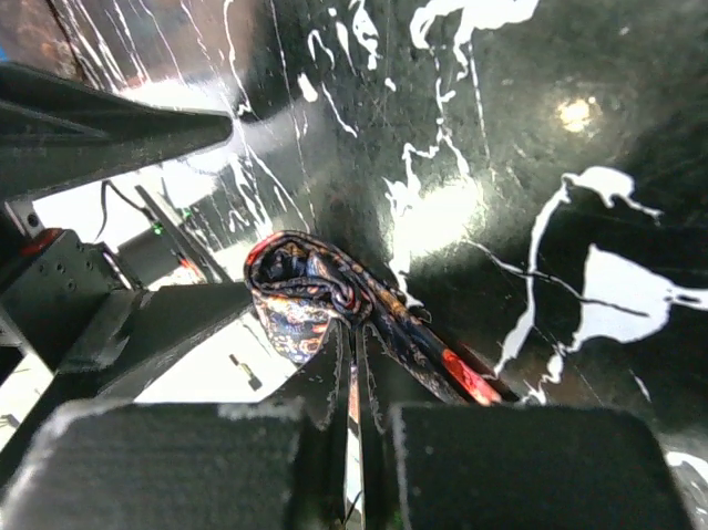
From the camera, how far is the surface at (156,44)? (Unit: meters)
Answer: The depth is 0.178 meters.
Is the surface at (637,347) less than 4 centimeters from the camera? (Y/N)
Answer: N.
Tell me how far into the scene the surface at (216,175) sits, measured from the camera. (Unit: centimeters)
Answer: Approximately 22.3 centimeters.
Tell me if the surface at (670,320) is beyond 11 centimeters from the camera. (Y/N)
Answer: N.
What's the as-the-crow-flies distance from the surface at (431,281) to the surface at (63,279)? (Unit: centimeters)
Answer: roughly 15.8 centimeters
